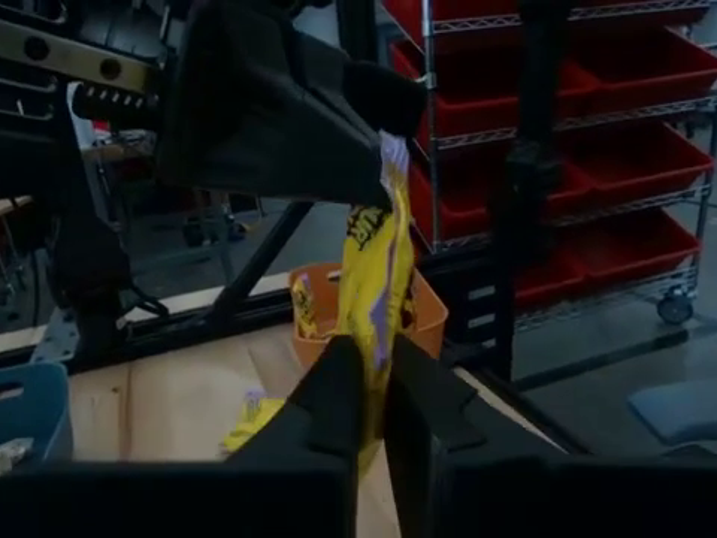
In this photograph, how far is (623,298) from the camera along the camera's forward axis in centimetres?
214.8

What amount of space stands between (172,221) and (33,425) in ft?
10.354

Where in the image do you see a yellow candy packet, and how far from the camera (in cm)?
(374, 284), 10.0 cm

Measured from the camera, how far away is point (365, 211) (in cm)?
11.4

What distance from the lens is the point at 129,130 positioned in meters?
0.158

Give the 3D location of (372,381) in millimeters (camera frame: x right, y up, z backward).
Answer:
(2, -21, -91)

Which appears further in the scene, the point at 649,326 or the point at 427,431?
the point at 649,326

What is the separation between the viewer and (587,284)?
6.204ft

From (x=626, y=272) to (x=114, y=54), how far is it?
6.962ft

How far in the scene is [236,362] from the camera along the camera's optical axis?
21.34 inches

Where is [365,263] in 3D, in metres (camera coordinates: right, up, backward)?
(0.001, 0.001, -0.105)

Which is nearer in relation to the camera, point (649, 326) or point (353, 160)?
point (353, 160)

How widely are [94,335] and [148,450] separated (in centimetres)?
20.2

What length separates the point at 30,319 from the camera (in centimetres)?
276.4

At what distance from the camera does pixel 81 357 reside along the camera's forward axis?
0.539m

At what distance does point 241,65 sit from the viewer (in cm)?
14.3

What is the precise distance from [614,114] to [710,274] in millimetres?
1382

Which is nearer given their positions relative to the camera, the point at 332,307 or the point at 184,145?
the point at 184,145
